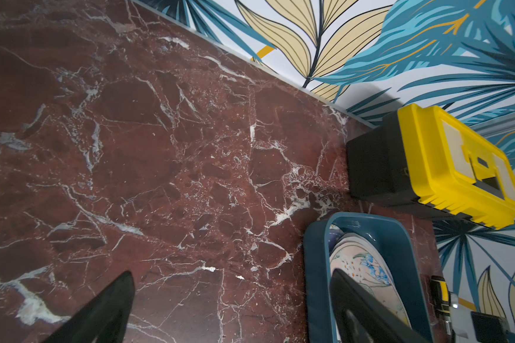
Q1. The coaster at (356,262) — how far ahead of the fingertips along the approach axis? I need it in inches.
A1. 7.8in

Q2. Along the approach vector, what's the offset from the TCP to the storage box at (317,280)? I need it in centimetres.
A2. 14.4cm

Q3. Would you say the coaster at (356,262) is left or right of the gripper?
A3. right

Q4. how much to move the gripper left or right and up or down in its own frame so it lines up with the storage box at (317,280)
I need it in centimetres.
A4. right 13.8cm and down 21.1cm

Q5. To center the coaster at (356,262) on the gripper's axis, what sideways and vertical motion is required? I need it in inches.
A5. right 9.5in and down 9.5in

